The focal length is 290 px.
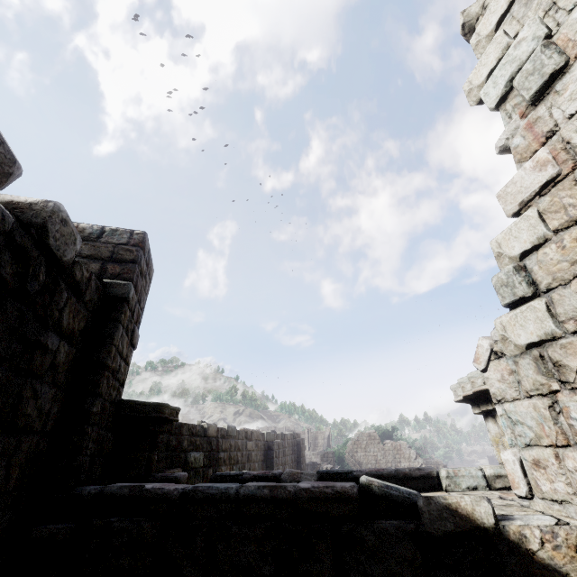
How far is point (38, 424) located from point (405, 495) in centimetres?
363

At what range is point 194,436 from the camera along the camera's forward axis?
8.73 metres

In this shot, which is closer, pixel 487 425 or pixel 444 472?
pixel 444 472

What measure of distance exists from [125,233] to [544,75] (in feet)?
18.4

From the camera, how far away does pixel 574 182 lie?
8.03 feet

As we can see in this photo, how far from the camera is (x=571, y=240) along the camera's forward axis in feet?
8.07

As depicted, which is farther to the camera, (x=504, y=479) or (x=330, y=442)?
(x=330, y=442)

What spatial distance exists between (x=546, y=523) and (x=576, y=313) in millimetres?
1687

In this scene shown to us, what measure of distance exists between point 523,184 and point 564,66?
0.98m

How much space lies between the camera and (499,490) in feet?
12.3

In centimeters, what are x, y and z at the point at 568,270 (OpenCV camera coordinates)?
(240, -15, 247)

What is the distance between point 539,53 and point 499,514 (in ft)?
13.9

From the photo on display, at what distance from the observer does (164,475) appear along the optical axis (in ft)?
15.5

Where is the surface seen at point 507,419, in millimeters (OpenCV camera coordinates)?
(2284, 1370, 3014)

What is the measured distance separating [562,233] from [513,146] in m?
1.13

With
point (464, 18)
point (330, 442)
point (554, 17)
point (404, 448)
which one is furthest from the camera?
point (330, 442)

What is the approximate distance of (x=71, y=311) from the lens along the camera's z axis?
3291 mm

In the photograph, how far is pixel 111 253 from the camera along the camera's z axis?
4.57m

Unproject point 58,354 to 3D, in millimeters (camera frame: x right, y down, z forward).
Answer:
(-2490, 716, 3119)

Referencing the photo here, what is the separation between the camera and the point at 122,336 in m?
4.35

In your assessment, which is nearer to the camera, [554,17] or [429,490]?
[554,17]

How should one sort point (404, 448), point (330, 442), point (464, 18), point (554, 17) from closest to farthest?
point (554, 17), point (464, 18), point (404, 448), point (330, 442)

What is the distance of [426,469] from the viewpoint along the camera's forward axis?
157 inches
